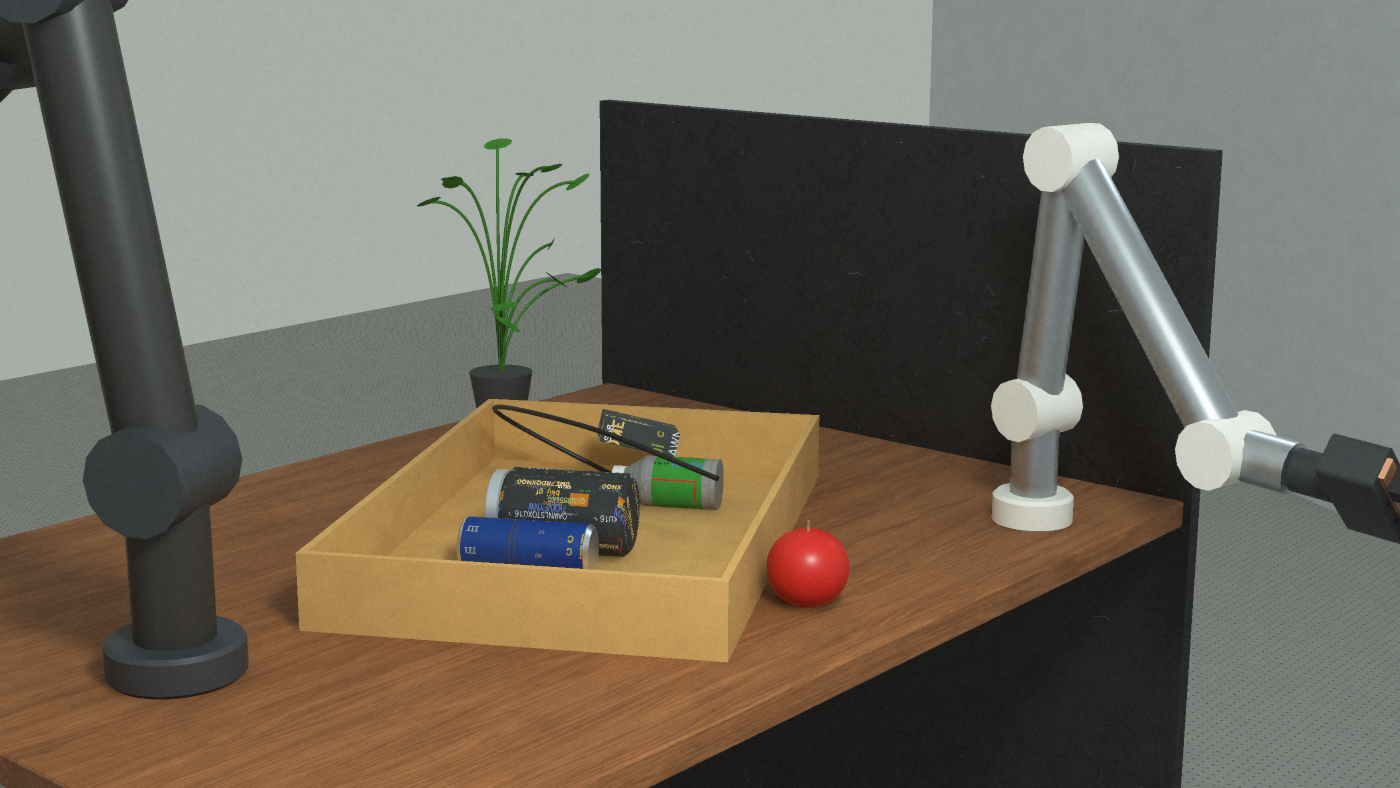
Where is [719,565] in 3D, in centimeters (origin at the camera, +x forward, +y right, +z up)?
(197.3, 2.0, -17.3)

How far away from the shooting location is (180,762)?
1.518m

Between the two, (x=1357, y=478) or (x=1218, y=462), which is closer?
(x=1357, y=478)

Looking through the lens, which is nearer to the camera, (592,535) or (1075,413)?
(592,535)

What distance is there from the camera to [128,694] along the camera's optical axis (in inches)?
64.68

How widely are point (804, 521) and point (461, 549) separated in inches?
15.78

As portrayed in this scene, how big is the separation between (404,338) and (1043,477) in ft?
16.978

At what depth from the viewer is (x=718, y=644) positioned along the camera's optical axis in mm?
1723

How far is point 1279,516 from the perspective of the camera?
4977 mm

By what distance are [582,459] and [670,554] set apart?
305 millimetres

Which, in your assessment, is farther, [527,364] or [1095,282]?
[527,364]

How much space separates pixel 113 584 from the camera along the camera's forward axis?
75.66 inches

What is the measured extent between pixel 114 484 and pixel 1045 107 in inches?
195.71

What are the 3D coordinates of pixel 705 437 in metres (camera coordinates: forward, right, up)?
(2.304, 0.006, -0.051)

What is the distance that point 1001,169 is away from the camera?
2.281 m

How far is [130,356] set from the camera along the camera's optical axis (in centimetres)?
159.7

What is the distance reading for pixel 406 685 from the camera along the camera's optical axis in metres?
1.671
